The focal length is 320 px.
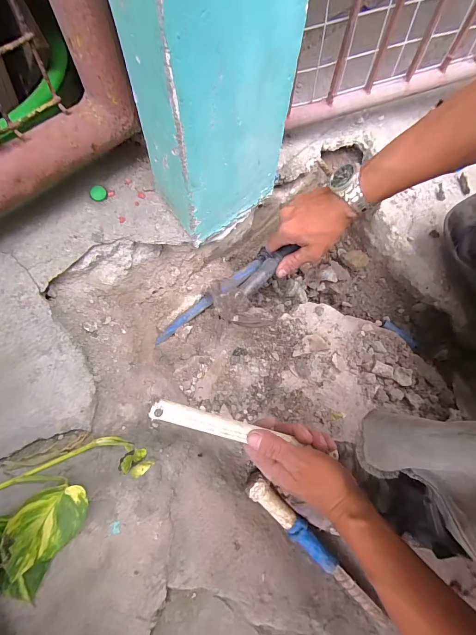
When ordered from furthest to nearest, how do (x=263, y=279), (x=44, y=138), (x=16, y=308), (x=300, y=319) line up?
(x=300, y=319)
(x=263, y=279)
(x=16, y=308)
(x=44, y=138)

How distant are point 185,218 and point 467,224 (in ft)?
1.35

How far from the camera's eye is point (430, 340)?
0.59 meters

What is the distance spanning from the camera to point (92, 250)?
1.328 ft

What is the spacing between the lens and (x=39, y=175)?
338 mm

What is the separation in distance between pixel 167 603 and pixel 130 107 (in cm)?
53.3

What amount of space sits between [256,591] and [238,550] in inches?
1.71

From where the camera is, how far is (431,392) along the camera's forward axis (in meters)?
0.50

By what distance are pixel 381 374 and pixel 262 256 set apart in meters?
0.28

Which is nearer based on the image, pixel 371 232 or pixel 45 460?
pixel 45 460

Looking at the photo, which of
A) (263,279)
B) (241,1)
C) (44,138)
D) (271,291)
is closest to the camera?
(241,1)

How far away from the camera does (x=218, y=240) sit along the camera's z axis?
19.93 inches

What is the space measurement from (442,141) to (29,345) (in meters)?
0.50

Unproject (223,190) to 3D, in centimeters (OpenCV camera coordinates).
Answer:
(-1.9, -16.7, 42.1)

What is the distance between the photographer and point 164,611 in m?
0.33

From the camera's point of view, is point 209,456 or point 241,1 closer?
point 241,1

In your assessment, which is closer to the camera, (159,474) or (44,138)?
(44,138)

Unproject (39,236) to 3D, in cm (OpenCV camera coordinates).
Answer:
(-24.2, -9.9, 39.0)

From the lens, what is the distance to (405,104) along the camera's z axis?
0.62 metres

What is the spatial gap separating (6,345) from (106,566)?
0.844ft

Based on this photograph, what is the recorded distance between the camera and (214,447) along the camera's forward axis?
0.42m

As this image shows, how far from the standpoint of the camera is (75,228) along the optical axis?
0.40 meters

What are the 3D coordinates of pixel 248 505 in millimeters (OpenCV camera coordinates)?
(13, 235, 400)
